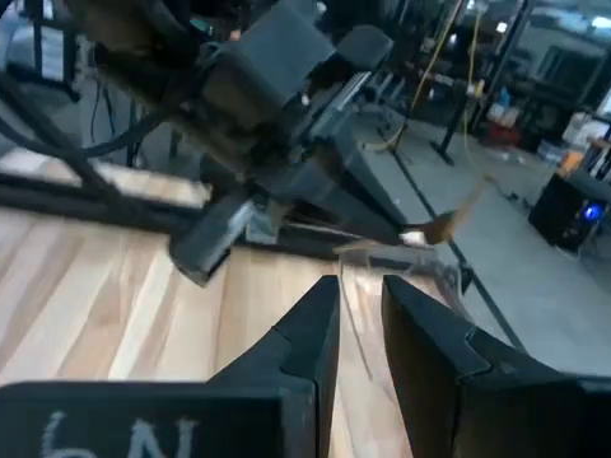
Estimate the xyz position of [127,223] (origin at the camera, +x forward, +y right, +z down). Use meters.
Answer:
(0.627, -0.261, -0.009)

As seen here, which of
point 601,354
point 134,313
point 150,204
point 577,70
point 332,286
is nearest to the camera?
point 332,286

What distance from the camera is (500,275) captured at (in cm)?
254.7

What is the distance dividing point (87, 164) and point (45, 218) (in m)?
0.095

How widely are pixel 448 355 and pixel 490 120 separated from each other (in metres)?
5.245

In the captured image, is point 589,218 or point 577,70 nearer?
point 589,218

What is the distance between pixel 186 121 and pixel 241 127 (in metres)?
0.037

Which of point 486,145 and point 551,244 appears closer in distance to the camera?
point 551,244

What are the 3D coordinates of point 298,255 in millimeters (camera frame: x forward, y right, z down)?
(671, -10, 42)

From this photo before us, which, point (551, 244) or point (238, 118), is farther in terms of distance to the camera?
point (551, 244)

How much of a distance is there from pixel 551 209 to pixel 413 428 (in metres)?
3.628

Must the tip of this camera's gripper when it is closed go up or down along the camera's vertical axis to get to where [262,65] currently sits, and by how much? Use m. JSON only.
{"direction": "up", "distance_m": 0.088}

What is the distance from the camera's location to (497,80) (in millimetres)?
4416

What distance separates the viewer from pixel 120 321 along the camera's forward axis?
0.472 m

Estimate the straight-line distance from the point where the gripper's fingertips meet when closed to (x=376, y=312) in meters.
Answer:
0.502

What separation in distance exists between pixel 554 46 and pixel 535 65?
25.1 cm

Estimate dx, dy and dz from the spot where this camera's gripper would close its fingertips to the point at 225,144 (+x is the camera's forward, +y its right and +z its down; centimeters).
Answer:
(11.7, -6.0, -6.3)

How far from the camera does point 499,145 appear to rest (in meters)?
4.759

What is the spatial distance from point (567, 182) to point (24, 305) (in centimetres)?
351.5

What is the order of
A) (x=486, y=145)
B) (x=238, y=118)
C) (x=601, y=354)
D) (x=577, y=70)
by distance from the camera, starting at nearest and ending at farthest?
(x=238, y=118) → (x=601, y=354) → (x=577, y=70) → (x=486, y=145)

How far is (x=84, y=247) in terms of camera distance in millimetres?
567

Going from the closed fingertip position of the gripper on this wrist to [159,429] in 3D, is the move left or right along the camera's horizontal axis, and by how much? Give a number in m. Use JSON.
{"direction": "left", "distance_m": 0.029}

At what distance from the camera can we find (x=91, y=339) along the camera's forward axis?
442 mm

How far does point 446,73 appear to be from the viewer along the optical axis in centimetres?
443.3

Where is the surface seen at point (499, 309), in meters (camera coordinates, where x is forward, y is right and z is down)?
(2.221, 1.077, 0.447)

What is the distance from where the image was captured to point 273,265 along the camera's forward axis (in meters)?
0.631

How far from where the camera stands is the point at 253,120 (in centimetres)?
20.5
